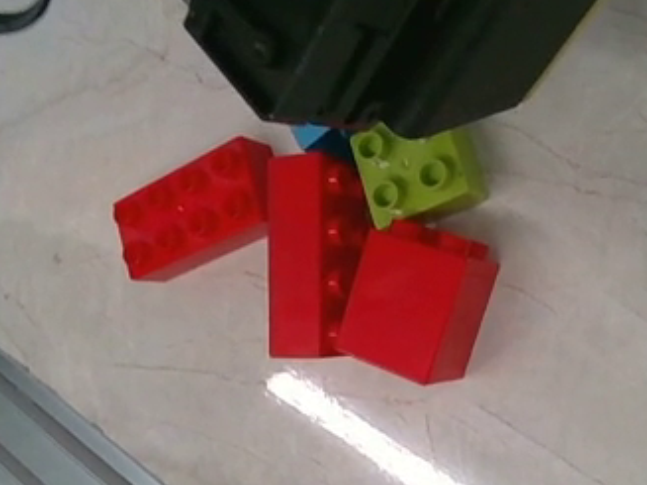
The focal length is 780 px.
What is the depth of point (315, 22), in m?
0.133
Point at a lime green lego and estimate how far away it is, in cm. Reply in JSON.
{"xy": [412, 177], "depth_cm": 23.5}
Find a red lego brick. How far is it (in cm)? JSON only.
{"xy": [200, 210], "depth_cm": 27.4}
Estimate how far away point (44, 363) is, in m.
0.347
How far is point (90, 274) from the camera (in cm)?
33.1
